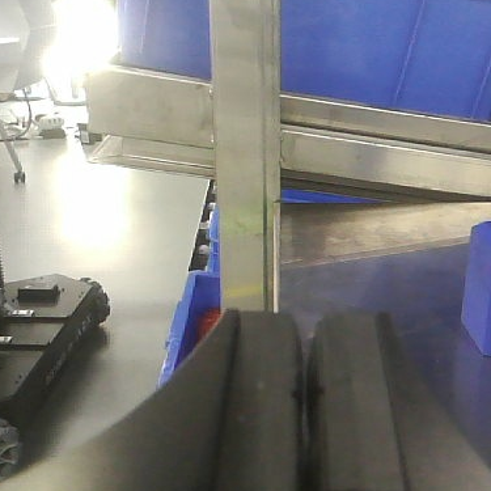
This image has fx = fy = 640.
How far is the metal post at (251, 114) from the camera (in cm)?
61.0
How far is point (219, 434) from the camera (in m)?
0.078
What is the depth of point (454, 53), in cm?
74.5
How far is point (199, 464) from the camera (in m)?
0.070
